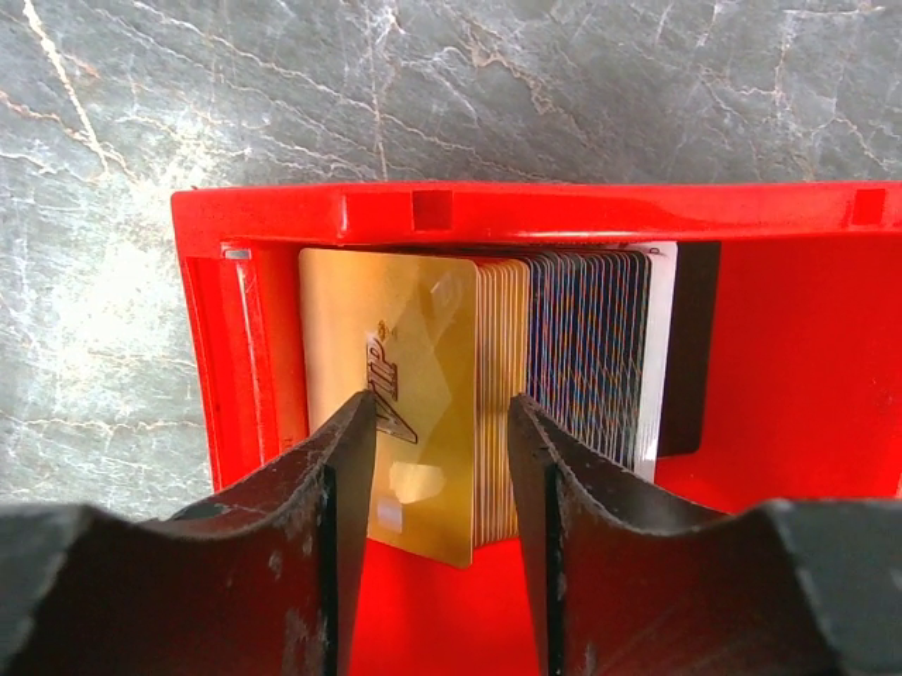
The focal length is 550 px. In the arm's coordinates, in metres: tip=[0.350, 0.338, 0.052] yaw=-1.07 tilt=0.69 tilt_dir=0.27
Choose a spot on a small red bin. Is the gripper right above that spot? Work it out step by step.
Small red bin: at (804, 409)
Where the gripper would land: (440, 405)
Offset right in the picture ≈ 0.101 m
Offset up in the picture ≈ -0.004 m
Picture right, in the arm's axes = (cos(yaw), sin(yaw)) = (cos(-1.07), sin(-1.07)) = (0.480, -0.877)
Picture up, in the arm's axes = (-sin(yaw), cos(yaw)) = (0.877, 0.480)
Move = offset right × picture right + offset up × picture up = 0.101 × (0.480, -0.877) + (-0.004) × (0.877, 0.480) = (0.045, -0.090) m
Goal = tip + move = (0.350, 0.338) + (0.045, -0.090) = (0.395, 0.248) m
Length of the move = √(0.045² + (-0.090)²) = 0.101 m
Lined up (within 0.02 m)? 0.101 ≥ 0.02, so no
